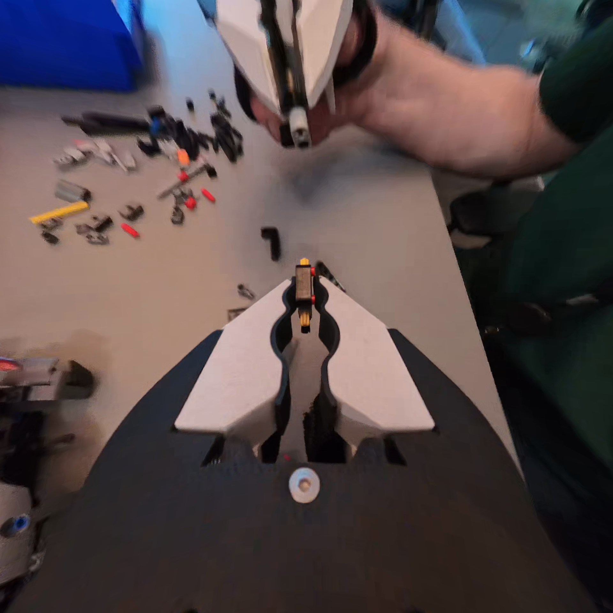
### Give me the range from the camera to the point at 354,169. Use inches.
11.6 in

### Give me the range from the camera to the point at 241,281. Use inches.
8.7 in

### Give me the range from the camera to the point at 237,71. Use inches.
5.8 in

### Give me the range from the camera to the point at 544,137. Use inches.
10.5 in

